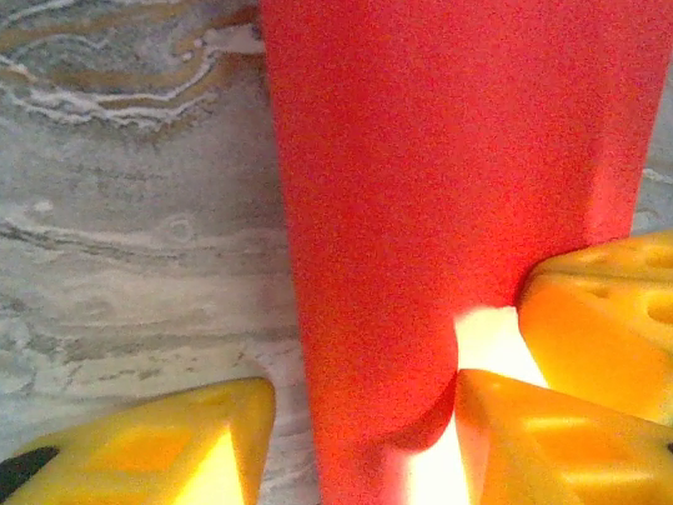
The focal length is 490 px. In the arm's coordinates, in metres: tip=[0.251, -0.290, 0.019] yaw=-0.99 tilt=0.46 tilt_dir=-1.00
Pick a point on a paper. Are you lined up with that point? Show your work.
Paper: pixel (443, 163)
Where the gripper would land: (354, 394)
Gap right in the image ≈ 0.018 m
Gap up in the image ≈ 0.043 m
Image right, in the arm's axes = (cos(yaw), sin(yaw)) = (cos(-0.99), sin(-0.99)) = (0.549, -0.836)
Image up, in the arm's axes = (-sin(yaw), cos(yaw)) = (0.836, 0.549)
Move = gap right * image right + gap up * image up = 0.018 * (0.549, -0.836) + 0.043 * (0.836, 0.549) = (0.046, 0.009) m
Target = tip + move = (0.251, -0.290) + (0.046, 0.009) = (0.297, -0.281) m
Length of the move = sqrt(0.046^2 + 0.009^2) = 0.047 m
Lined up (within 0.02 m)? 0.047 >= 0.02, so no
